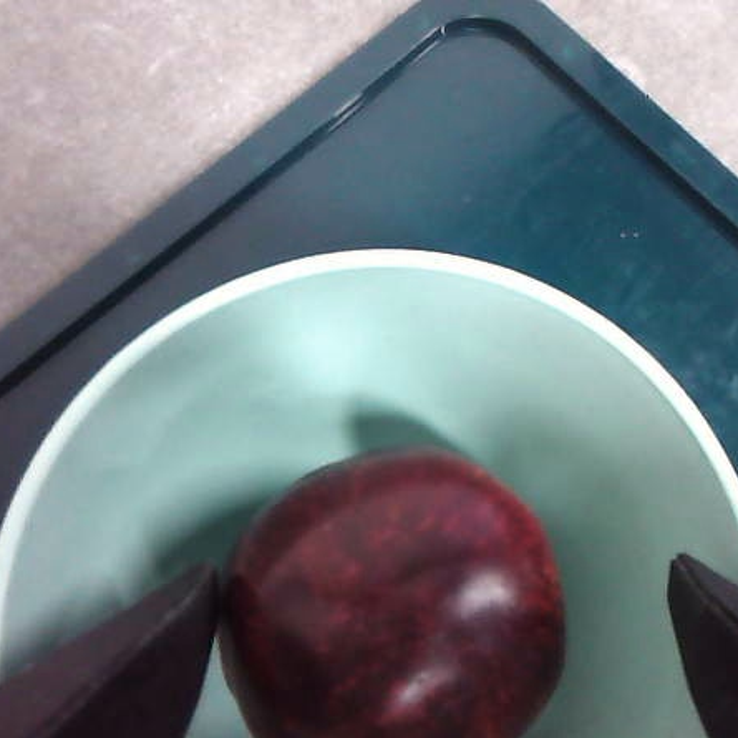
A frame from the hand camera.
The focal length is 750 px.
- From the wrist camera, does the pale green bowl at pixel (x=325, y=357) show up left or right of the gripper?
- Left, no doubt.
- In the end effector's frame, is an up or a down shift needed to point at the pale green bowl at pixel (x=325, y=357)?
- You'd move up.
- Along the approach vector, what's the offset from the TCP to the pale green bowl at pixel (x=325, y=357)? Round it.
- About 4 cm along the axis.
